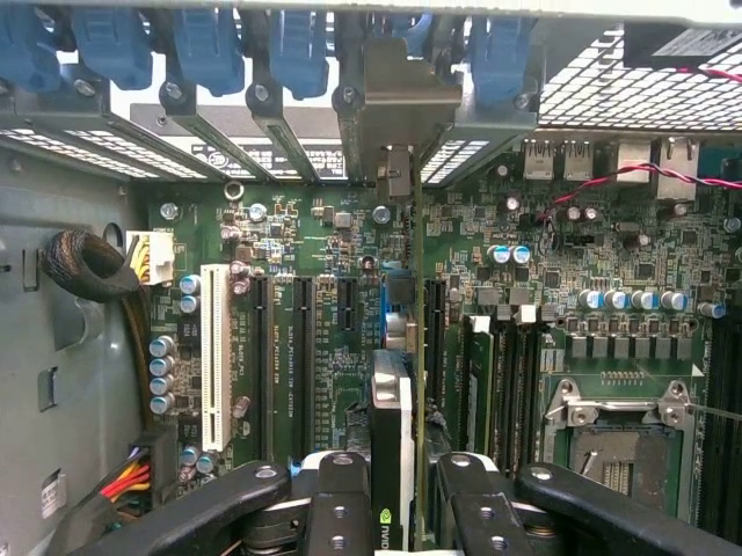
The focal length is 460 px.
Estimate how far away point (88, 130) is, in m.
0.117
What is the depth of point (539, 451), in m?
0.225
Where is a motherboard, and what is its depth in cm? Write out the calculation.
Position in the image: (568, 321)
Edges: (152, 310), (709, 341)
Span in the image = √((709 − 152)² + (341 − 310)²) = 558 px
Actual span ≈ 27.3 cm
Depth = focal length × actual span ÷ span in the image = 460 × 27.3 ÷ 558 = 22.5 cm
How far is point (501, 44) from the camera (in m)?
0.092
